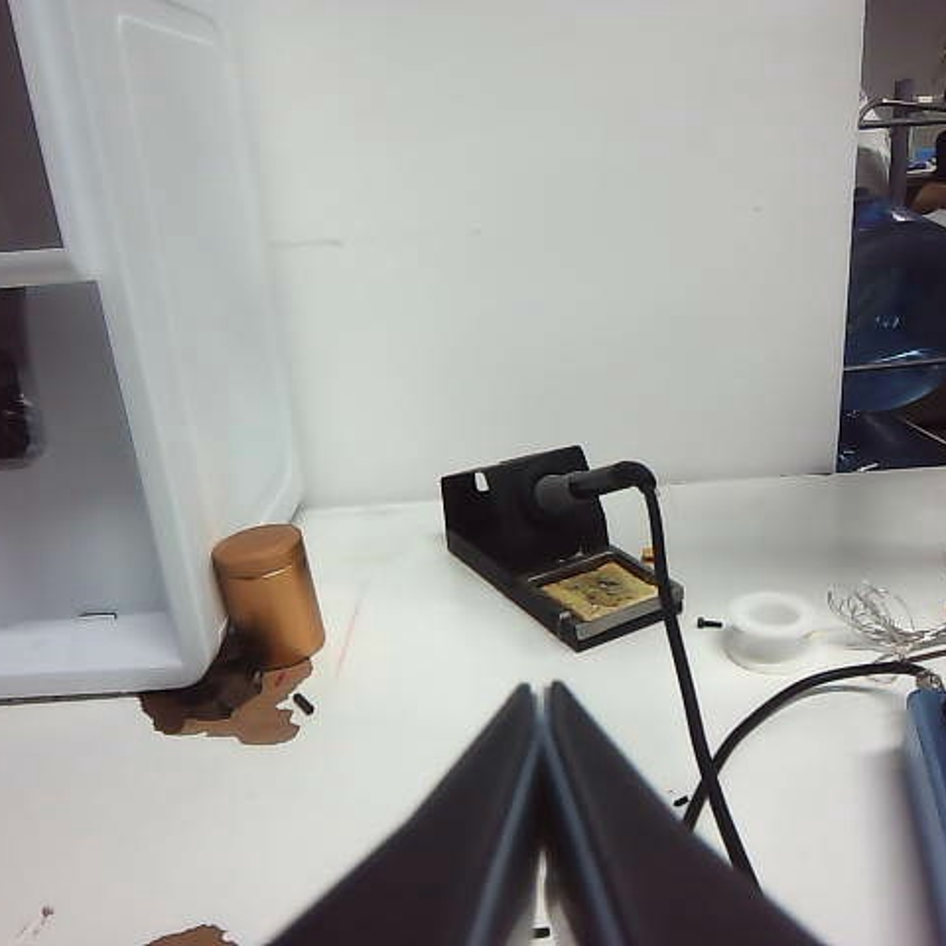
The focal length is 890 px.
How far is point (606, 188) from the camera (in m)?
0.64
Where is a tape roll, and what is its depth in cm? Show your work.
Location: (769, 629)
Endpoints: (727, 623), (808, 639)
Span in the image = √((808 − 727)² + (639 − 623)²) = 83 px
Real span ≈ 4.2 cm
Distance from the camera = focal length × real span / span in the image = 890 × 4.2 / 83 = 45.0 cm
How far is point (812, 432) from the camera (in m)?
0.72
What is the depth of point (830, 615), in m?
0.51
